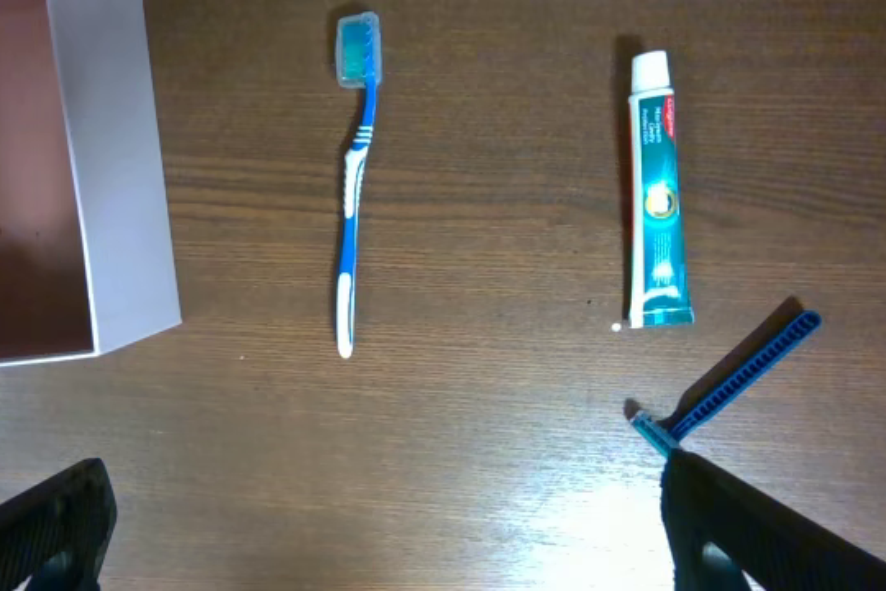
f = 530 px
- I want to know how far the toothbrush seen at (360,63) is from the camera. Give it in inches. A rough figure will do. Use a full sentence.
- The distance between the lens and the toothbrush seen at (360,63) is 11 in.
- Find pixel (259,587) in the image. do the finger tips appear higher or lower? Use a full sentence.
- The finger tips are higher in the image.
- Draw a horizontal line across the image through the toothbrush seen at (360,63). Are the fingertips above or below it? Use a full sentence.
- The fingertips appear below the toothbrush seen at (360,63) in the image.
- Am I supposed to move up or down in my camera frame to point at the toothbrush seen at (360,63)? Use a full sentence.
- For the jaws to point directly at the toothbrush seen at (360,63), the camera frame direction is up.
